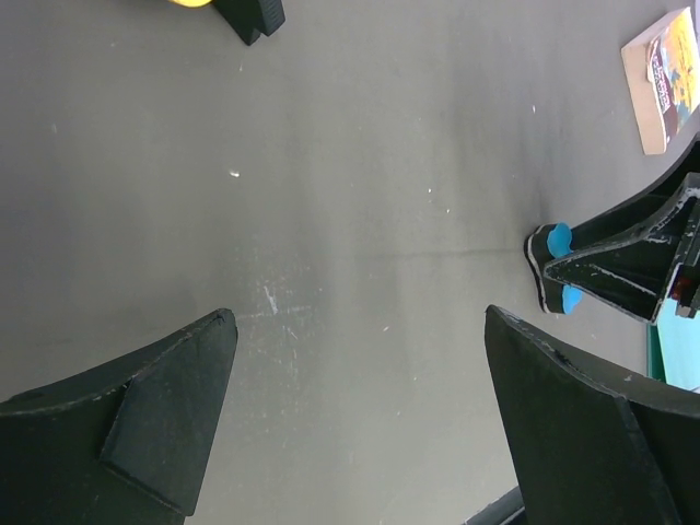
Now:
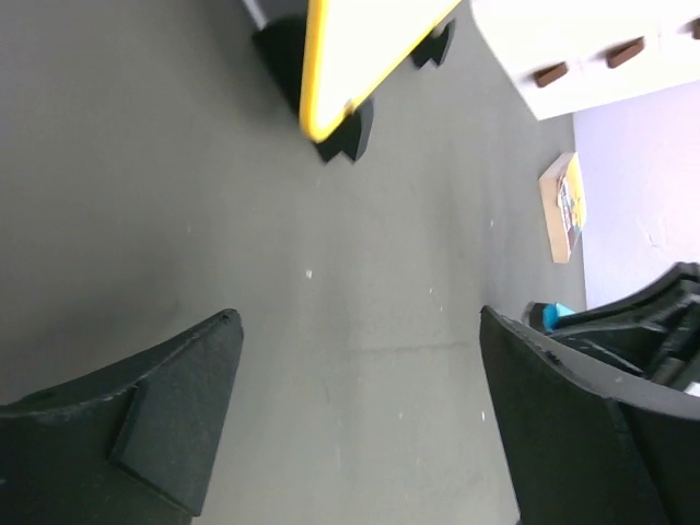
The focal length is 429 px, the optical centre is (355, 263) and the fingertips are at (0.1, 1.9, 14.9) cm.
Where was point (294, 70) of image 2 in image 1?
out of view
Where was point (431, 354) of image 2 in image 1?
[435, 263]
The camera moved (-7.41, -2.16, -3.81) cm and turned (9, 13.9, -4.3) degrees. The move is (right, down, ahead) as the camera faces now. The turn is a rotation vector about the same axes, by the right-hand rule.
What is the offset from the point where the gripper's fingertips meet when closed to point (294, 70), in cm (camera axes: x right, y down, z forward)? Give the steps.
In image 1: out of view, so can't triangulate
Estimated depth ~ 19.7 cm
Right of the camera = (x - centre x) * depth / focal length = (294 - 355) * 19.7 / 429 = -2.8 cm
Down from the camera = (y - centre y) * depth / focal length = (70 - 263) * 19.7 / 429 = -8.9 cm
Offset = (right, down, depth) - fingertips = (-2.8, -8.9, 19.7) - (0.1, 1.9, 14.9) = (-2.9, -10.8, 4.8) cm
Would closing now pinch that exact spot? no
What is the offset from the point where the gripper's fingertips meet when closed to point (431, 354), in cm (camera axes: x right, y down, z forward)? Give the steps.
In image 1: (435, 263)
Lens distortion: small
Without the rotation = (435, 263) rotated by (-9, -13.9, 4.3) degrees = (327, 333)
Parallax in x = 327 - 431 = -104 px
Pixels from centre = 327 - 355 = -28 px
Depth = (focal length * move right - pixels from centre * move ahead) / parallax = (429 * (-7.41) - (-28) * (-3.81)) / (-104) = (-3178.89 - 106.68) / (-104) = -3285.57 / (-104) = 31.6 cm
Right of the camera = (x - centre x) * depth / focal length = (431 - 355) * 31.6 / 429 = 5.6 cm
Down from the camera = (y - centre y) * depth / focal length = (354 - 263) * 31.6 / 429 = 6.7 cm
Offset = (right, down, depth) - fingertips = (5.6, 6.7, 31.6) - (0.1, 1.9, 14.9) = (5.5, 4.8, 16.7) cm
Would closing now pinch that exact spot? no
